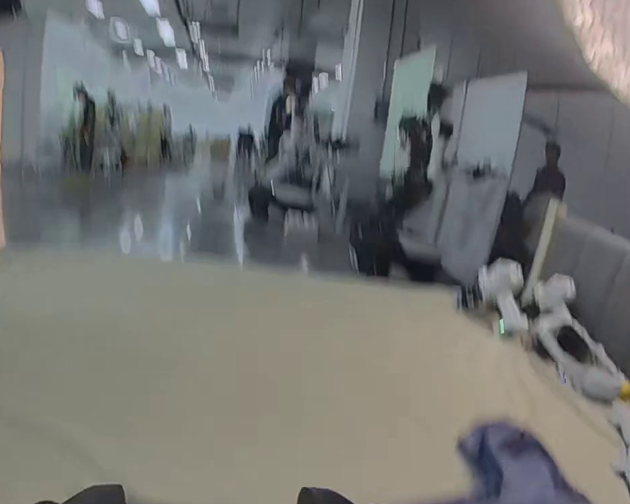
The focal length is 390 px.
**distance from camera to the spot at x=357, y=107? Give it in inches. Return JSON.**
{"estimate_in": 227.1}

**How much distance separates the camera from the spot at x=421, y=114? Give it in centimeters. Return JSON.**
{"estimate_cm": 278.5}

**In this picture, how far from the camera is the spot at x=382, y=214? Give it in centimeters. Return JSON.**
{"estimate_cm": 293.2}

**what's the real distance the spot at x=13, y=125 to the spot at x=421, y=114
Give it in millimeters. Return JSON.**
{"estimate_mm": 6185}

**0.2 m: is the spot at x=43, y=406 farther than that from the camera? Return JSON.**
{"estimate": true}

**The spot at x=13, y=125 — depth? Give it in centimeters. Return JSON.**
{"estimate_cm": 494.7}

